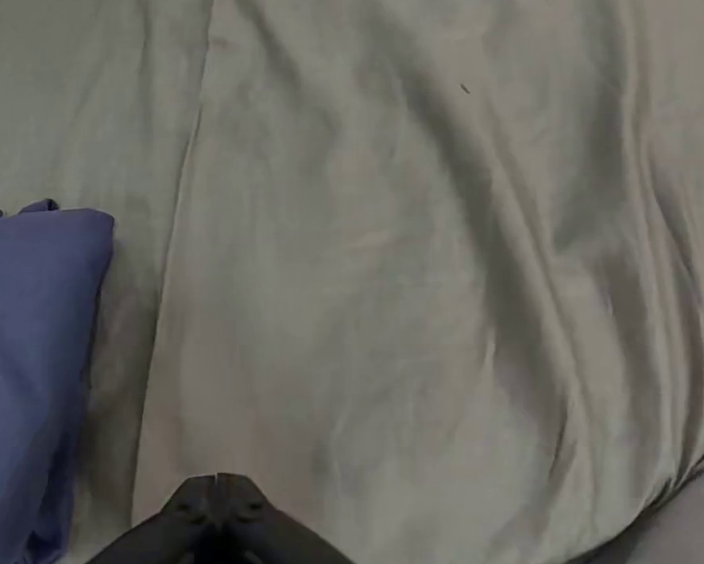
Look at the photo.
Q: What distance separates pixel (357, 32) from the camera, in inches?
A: 9.2 inches.
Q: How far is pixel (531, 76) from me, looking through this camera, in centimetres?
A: 21.0 centimetres.
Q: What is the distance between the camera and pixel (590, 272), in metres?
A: 0.164 metres.
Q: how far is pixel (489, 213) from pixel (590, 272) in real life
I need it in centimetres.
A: 4.6 centimetres.
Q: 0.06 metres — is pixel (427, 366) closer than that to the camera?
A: No.
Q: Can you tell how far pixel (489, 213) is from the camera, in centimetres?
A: 17.7 centimetres.
